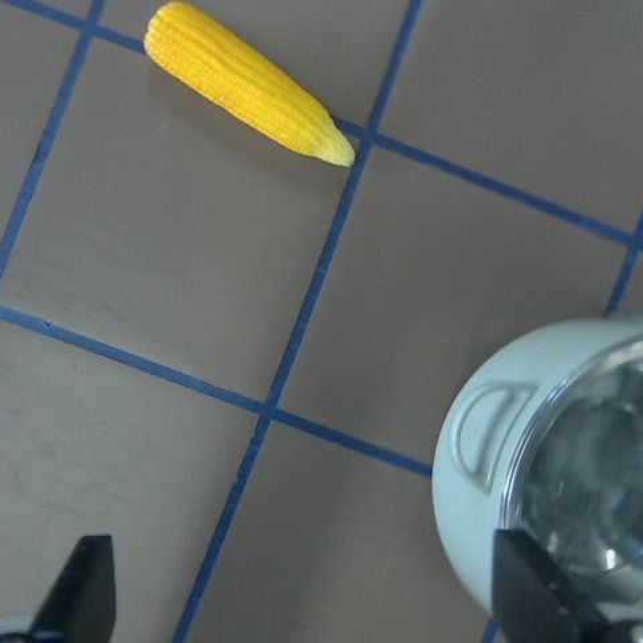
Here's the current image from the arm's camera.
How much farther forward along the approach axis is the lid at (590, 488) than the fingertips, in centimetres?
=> About 31.4 cm, forward only.
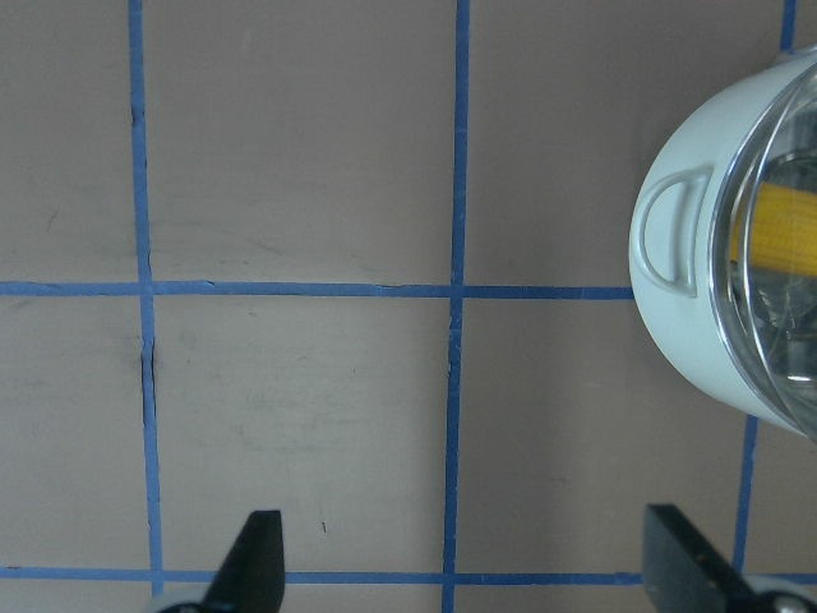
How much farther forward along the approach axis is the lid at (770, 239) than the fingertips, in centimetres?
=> About 21.5 cm, forward only.
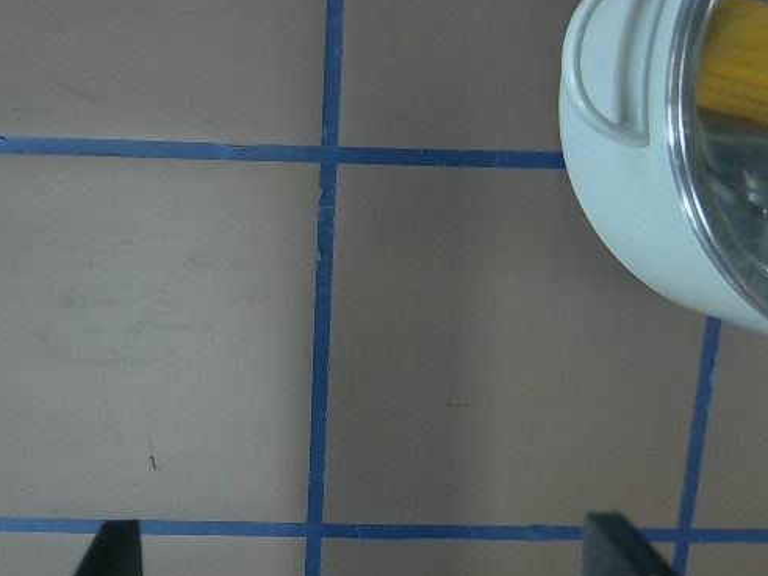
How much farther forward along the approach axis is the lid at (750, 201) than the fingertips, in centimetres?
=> About 23.7 cm, forward only.
